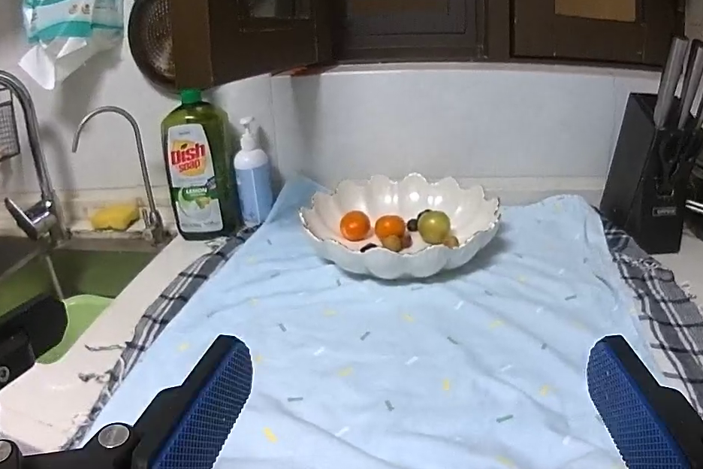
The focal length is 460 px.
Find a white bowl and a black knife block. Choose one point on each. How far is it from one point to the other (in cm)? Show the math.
White bowl: at (473, 213), depth ~ 70.4 cm
Black knife block: at (636, 199), depth ~ 64.2 cm
Offset in the image plane ~ 24.4 cm
Depth offset = 70.4 - 64.2 = 6.2 cm
Distance = sqrt(offset in the image plane**2 + depth offset**2) = sqrt(24.4**2 + 6.2**2) = 25.2 cm
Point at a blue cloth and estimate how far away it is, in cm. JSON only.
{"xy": [419, 430], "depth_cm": 35.6}
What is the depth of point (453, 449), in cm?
33.3
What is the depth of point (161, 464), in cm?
6.7
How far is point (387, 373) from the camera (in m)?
0.428
